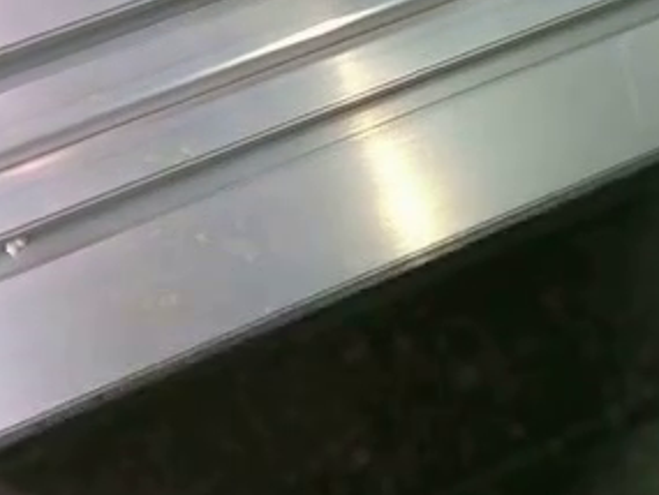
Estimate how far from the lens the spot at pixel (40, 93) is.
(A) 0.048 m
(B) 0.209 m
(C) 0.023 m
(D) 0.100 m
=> (B) 0.209 m
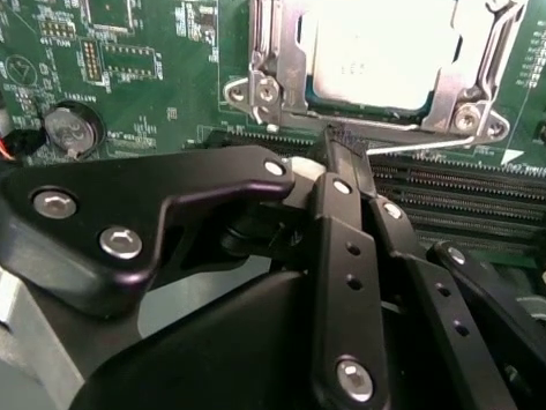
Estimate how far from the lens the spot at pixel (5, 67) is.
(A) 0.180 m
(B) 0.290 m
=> (A) 0.180 m
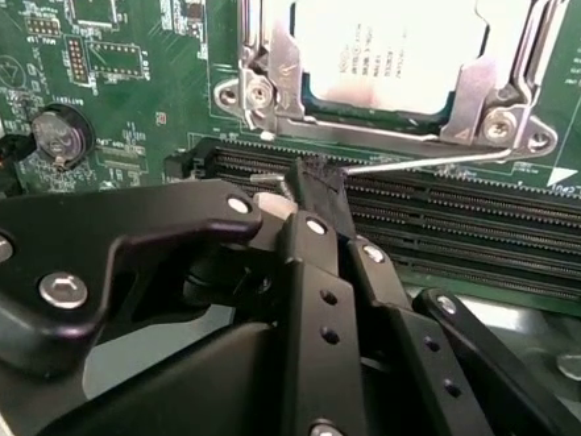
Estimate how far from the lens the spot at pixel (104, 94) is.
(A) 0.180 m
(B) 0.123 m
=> (A) 0.180 m
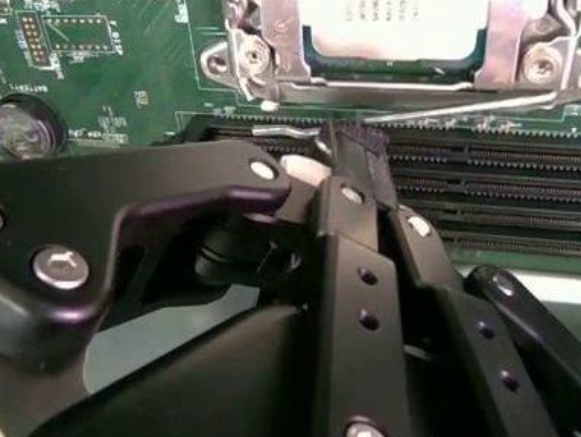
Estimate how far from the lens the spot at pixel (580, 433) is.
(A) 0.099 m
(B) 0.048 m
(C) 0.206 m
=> (A) 0.099 m
